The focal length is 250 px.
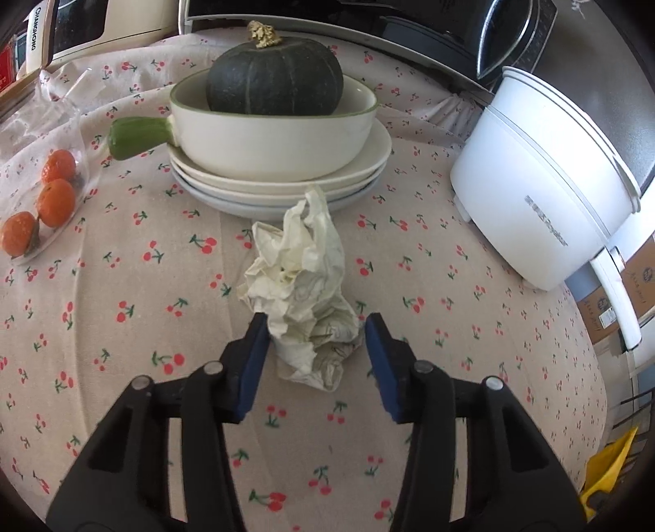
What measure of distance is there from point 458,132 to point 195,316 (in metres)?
0.452

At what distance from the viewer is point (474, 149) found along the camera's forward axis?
0.216 metres

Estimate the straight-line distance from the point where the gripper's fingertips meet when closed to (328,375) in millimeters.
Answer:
29

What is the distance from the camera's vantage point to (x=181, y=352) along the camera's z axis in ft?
0.357

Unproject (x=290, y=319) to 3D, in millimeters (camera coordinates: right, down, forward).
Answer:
(-11, 27, 106)

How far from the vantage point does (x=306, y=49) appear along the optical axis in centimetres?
12.2

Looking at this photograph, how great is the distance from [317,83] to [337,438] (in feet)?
0.662

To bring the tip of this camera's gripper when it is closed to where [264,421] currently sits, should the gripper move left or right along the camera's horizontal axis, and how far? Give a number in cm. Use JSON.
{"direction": "left", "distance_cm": 2.5}

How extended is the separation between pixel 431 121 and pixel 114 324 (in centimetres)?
42.7

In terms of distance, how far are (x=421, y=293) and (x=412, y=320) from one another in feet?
0.080

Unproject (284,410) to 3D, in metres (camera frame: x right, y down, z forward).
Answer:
(-0.016, 0.075, 0.107)

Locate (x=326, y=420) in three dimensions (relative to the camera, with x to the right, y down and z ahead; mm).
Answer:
(5, 82, 108)

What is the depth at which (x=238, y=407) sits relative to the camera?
0.065 metres

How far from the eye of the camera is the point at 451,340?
14.6cm

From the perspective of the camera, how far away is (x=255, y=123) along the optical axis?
10.8cm

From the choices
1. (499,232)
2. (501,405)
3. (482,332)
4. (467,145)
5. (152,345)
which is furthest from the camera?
(467,145)

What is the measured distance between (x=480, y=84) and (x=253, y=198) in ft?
1.082

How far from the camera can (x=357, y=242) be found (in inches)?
6.87

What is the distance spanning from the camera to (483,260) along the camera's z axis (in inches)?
8.21

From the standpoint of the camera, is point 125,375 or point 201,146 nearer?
point 125,375

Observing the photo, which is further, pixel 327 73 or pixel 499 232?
pixel 499 232

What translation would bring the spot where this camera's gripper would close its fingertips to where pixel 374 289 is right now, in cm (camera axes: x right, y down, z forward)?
(3.7, -1.5, 2.5)

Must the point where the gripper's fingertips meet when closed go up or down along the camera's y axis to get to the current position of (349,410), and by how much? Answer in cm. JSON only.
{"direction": "down", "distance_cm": 4.5}

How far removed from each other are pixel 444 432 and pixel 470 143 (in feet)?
0.959

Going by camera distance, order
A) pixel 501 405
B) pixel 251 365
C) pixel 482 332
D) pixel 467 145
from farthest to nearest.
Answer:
pixel 467 145 > pixel 482 332 > pixel 251 365 > pixel 501 405

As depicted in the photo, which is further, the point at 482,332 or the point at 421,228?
the point at 421,228

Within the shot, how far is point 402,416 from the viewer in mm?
64
